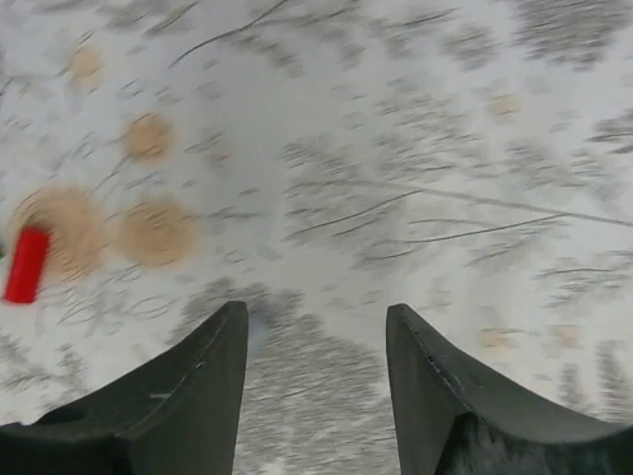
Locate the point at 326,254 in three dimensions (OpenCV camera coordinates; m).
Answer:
(0.004, 0.007, 0.228)

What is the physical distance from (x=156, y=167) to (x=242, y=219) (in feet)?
0.134

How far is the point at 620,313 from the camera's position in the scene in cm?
23.1

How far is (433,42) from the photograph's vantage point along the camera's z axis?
0.726 feet

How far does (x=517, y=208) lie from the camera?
0.227 m

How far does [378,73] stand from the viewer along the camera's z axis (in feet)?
0.729

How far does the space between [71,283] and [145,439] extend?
0.603 feet

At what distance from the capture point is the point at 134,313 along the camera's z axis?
229 millimetres

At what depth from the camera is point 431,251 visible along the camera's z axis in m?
0.228

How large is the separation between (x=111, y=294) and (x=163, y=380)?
150 mm

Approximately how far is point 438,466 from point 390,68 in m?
0.173

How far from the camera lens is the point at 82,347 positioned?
23.0 cm

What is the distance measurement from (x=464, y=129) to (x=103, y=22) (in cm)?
15.0

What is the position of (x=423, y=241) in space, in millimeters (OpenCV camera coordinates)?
(44, 2, 228)

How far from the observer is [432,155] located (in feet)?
0.738

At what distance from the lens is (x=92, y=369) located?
0.759 feet

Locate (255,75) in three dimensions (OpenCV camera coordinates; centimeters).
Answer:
(-2.4, -6.5, 22.2)

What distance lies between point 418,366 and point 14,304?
0.194m
